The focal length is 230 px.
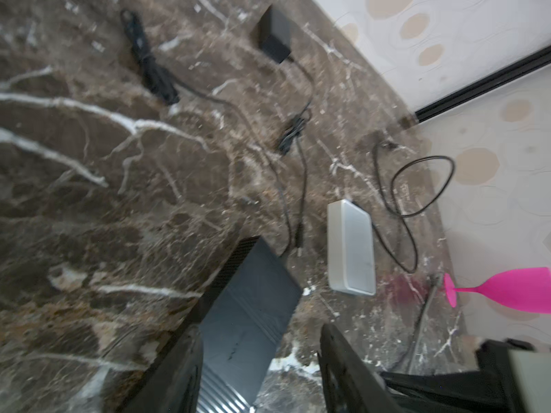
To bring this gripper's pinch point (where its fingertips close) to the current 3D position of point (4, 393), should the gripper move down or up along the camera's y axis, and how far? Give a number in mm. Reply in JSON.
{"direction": "down", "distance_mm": 30}

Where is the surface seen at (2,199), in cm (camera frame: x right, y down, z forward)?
(-14.2, -0.3, 11.1)

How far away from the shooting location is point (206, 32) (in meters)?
0.235

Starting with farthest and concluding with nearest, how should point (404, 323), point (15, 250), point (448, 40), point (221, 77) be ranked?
1. point (448, 40)
2. point (404, 323)
3. point (221, 77)
4. point (15, 250)

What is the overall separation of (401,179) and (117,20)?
551 millimetres

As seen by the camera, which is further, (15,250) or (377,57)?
(377,57)

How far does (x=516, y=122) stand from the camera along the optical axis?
666 millimetres

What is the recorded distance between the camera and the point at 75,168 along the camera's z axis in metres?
0.135

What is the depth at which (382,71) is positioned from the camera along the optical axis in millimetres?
662

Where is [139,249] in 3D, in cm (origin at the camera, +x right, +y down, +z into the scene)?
(-9.2, 2.7, 15.0)

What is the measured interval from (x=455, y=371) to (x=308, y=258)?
1.552 ft

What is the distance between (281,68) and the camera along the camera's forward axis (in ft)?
1.033

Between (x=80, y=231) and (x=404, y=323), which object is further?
(x=404, y=323)

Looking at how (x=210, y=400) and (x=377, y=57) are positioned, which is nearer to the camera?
(x=210, y=400)

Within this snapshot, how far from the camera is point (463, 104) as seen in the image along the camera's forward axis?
760mm

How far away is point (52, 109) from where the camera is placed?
0.133 meters

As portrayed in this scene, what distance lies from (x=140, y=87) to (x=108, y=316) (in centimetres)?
15.4

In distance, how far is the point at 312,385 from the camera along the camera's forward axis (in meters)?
0.226

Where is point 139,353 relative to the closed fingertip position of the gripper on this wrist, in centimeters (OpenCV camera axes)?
(-7.7, 3.4, 4.4)

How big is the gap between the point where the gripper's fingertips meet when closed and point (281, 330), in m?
0.103

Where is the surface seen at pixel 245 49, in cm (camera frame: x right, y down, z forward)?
(-3.7, -17.3, 27.0)

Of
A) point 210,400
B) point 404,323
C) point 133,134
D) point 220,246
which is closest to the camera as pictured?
point 210,400

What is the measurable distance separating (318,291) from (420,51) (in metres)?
0.663

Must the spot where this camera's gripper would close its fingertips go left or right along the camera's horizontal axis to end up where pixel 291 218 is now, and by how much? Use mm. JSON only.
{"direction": "right", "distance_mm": 23}

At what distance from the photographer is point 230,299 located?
160 millimetres

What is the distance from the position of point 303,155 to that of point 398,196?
0.300m

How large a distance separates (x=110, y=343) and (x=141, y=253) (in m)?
0.050
